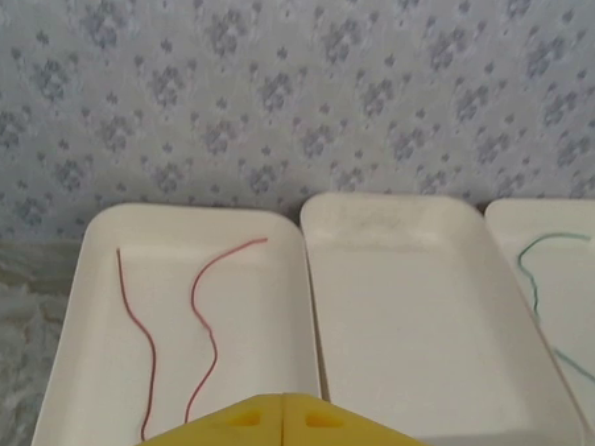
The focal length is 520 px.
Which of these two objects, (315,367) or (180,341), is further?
(180,341)

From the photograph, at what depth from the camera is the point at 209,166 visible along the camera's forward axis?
62.8 cm

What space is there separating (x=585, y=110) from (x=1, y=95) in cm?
66.8

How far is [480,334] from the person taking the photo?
0.662 metres

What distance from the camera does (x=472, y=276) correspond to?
0.712 metres

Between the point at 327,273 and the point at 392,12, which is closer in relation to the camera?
the point at 392,12

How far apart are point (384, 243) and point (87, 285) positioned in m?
0.401

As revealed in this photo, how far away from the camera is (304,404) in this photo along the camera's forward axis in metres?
0.085

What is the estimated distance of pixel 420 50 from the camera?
1.807 feet

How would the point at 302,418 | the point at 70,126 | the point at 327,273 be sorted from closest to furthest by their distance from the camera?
the point at 302,418, the point at 70,126, the point at 327,273

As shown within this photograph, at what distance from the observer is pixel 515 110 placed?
0.629 meters

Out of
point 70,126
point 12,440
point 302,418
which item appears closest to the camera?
point 302,418

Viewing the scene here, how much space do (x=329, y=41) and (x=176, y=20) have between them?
15.3cm

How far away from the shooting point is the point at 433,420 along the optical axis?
1.892 ft

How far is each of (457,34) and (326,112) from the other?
157 millimetres

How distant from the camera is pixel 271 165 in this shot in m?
0.642

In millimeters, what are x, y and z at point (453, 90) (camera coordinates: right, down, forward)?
(176, -150, 596)

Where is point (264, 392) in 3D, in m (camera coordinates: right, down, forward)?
(-0.036, 0.185, 0.563)

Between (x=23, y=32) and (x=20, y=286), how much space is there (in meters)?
0.298

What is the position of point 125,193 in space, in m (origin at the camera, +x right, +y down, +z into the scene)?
(-0.215, -0.037, 0.641)

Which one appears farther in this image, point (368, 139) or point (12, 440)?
point (368, 139)

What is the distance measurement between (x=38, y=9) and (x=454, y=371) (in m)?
0.586

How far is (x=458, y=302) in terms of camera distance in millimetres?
695
